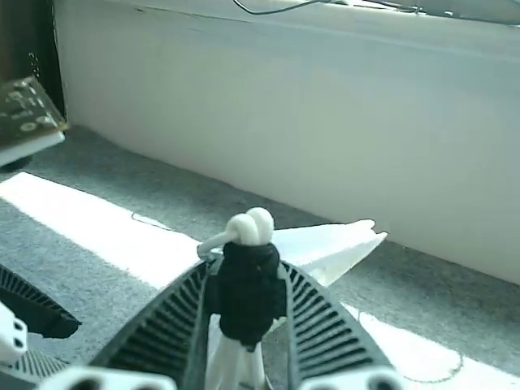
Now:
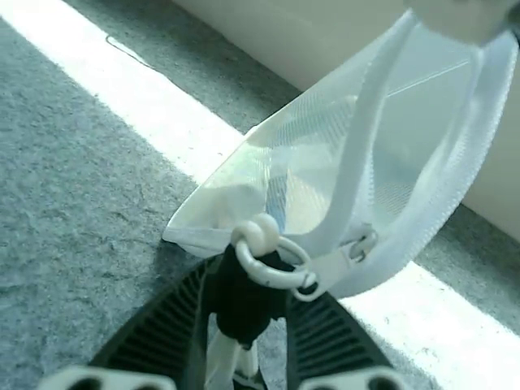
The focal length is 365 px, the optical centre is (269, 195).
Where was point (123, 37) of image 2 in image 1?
[145, 211]
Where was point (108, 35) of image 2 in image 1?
[133, 212]
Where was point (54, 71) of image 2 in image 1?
[90, 257]
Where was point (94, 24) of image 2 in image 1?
[121, 207]
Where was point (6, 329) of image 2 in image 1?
out of view
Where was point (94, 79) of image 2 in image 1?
[124, 254]
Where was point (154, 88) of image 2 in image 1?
[177, 247]
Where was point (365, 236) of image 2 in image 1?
hidden
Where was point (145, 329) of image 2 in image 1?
on the gripper
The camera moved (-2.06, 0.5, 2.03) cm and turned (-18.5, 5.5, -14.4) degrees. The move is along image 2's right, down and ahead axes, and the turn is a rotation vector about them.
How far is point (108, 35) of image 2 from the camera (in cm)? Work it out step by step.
Same point in image 1: (133, 212)
Lens distortion: small
With the camera's turn undone = (133, 212) rotated by (18.5, -5.5, 14.4) degrees = (98, 47)
Shift in y = 47 - 35 = 12 px
Pixels from centre = 47 - 195 = -148 px
Depth = (focal length * move down - pixels from centre * move ahead) / shift = (365 * 0.5 - (-148) * 2.03) / 12 = (182.5 - (-300.44)) / 12 = 482.94 / 12 = 40.2 cm
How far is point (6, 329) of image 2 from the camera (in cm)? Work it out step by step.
Same point in image 1: out of view, so can't triangulate
Depth by eye ≈ 19.1 cm
